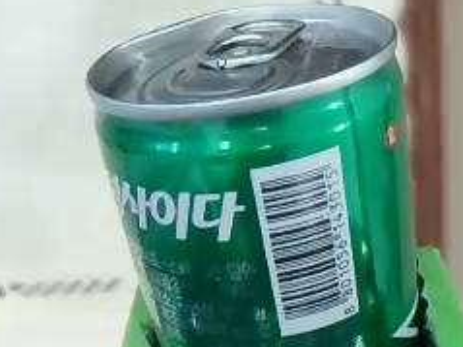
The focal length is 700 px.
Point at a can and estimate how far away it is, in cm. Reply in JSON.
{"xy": [262, 270], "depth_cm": 10.5}
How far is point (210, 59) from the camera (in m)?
0.112
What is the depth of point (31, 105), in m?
0.423
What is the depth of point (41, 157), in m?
0.428
